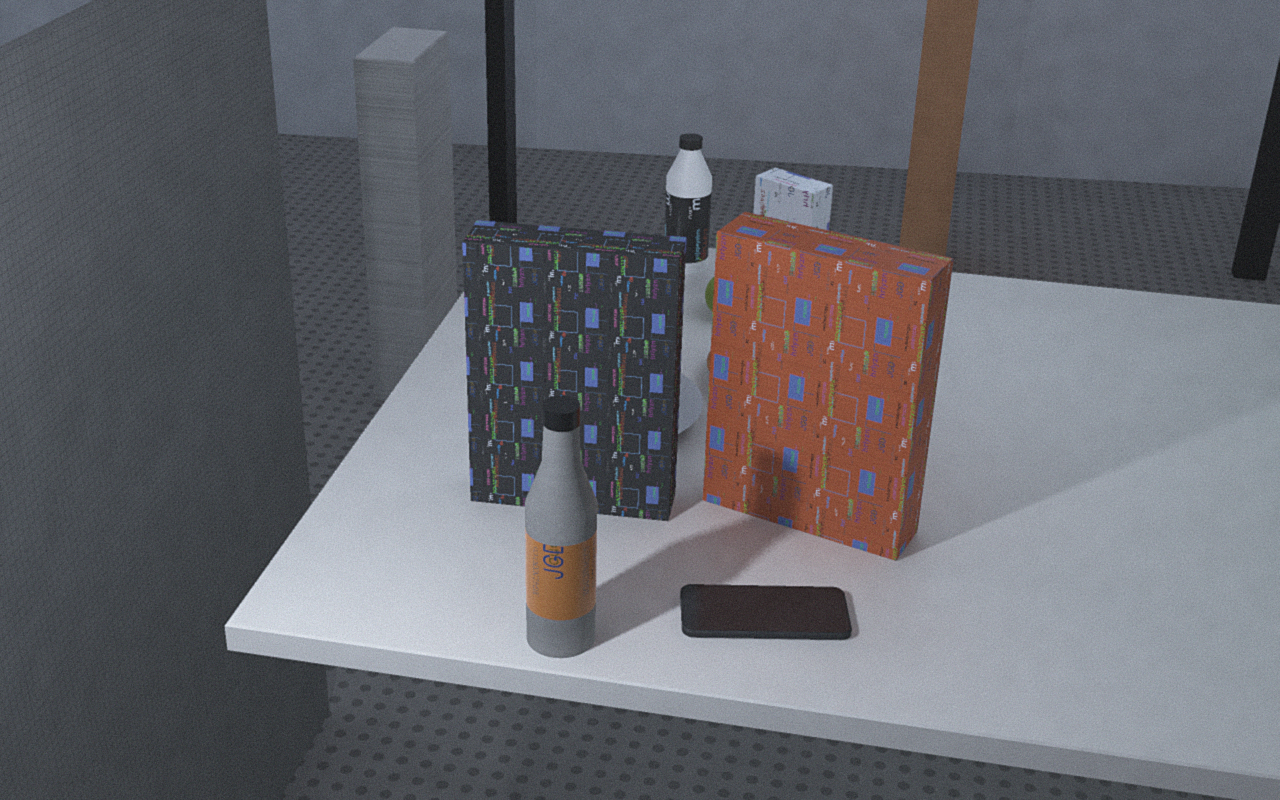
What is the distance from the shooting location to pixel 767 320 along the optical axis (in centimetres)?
143.2

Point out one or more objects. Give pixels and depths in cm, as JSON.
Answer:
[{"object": "box", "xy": [823, 380], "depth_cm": 142.9}]

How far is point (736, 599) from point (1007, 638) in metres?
0.24

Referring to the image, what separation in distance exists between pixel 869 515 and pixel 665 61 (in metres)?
3.77

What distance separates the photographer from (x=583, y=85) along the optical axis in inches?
200.74

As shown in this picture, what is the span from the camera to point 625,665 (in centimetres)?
132.5

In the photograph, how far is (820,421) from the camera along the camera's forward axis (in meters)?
1.45

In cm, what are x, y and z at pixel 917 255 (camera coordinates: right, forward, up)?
(24.6, 138.1, 12.8)

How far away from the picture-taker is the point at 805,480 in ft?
4.87

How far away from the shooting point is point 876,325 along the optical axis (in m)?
1.38

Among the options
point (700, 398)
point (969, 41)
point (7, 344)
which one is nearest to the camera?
point (7, 344)

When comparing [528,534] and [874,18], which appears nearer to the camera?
[528,534]

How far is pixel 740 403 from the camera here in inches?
58.48

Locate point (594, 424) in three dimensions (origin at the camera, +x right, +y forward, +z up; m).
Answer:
(-0.043, 1.483, -0.023)

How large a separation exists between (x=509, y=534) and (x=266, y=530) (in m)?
0.92

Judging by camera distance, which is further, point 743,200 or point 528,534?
point 743,200

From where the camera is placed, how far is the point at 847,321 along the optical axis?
1.39 m

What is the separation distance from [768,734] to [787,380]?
134.7cm
